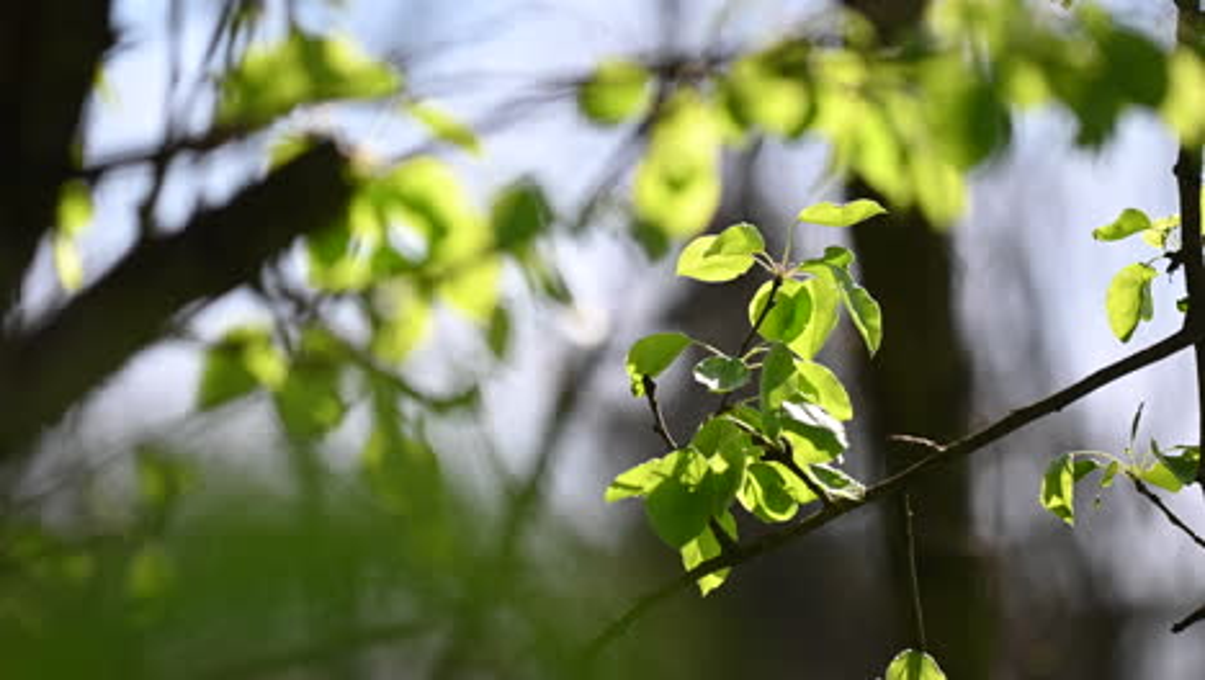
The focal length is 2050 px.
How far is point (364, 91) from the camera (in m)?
1.013
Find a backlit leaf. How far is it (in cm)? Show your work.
Location: (722, 253)
Endpoints: (678, 271), (763, 240)
Span in pixels = sqrt((763 - 678)^2 + (271 - 240)^2) = 90 px
Physical span: about 3.3 cm
Distance = focal length * physical span / span in pixels = 2050 * 3.3 / 90 = 75.2 cm
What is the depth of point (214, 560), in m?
0.480
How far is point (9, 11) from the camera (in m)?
0.923
